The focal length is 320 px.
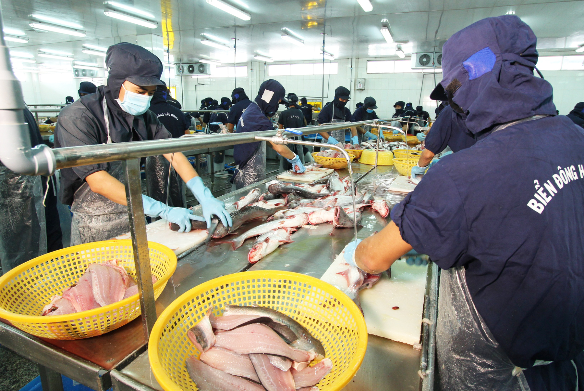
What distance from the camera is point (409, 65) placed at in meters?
16.2

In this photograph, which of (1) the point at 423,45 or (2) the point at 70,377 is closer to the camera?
(2) the point at 70,377

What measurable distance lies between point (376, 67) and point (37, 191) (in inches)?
662

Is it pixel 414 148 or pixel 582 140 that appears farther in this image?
pixel 414 148

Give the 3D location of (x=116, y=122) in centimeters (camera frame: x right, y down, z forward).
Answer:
(-142, -59, 257)

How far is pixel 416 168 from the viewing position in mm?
4223

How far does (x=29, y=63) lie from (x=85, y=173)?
1011 inches

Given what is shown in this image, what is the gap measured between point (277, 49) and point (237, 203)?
14.2 meters

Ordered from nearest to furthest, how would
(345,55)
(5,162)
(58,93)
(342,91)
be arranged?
(5,162)
(342,91)
(345,55)
(58,93)

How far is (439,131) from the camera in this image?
3586 millimetres

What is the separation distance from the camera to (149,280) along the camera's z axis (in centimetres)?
121

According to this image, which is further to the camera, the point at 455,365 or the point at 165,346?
the point at 455,365

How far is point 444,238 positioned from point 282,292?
74 cm

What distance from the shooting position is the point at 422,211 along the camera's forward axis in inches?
45.0

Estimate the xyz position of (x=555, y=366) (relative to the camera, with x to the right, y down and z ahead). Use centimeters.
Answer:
(112, 72, 134)

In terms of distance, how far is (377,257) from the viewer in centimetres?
147

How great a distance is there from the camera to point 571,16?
30.3ft

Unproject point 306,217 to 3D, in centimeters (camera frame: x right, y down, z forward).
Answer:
(13, 20, 276)

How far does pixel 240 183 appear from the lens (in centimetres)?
499

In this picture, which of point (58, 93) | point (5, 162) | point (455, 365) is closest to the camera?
point (5, 162)

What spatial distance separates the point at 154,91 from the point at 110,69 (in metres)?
0.33

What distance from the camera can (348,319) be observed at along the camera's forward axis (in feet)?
4.01

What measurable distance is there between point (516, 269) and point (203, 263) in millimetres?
1675
